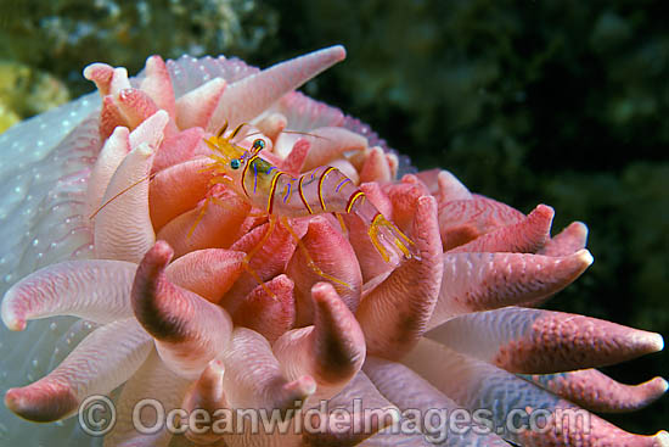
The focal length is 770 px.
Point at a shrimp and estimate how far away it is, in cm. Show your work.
Position in the image: (302, 191)
Endpoints: (204, 140), (414, 245)
Apparent size = √((414 - 204)² + (245 - 140)²) = 235 px
Physical size ≈ 2.8 cm
Distance from the camera = focal length · physical size / apparent size = 770 · 2.8 / 235 = 9.2 cm
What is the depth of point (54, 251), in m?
0.092
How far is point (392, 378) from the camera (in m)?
0.087
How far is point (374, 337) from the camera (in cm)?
8.7
